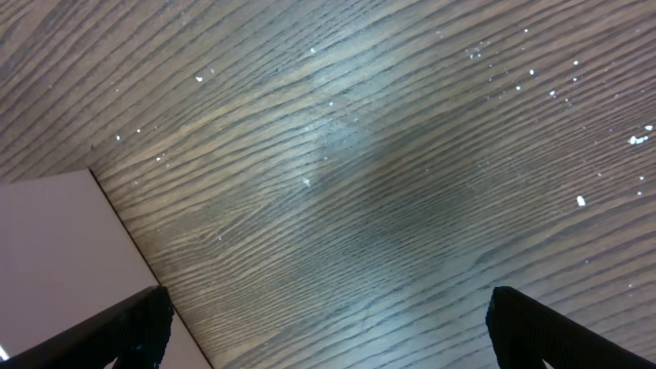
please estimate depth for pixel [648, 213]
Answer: ~198 millimeters
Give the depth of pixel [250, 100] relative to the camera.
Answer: ~218 millimeters
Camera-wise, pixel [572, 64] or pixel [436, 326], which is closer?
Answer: Pixel [572, 64]
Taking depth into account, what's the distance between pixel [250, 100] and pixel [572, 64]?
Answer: ~193 millimeters
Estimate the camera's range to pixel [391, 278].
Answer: ~229 millimeters
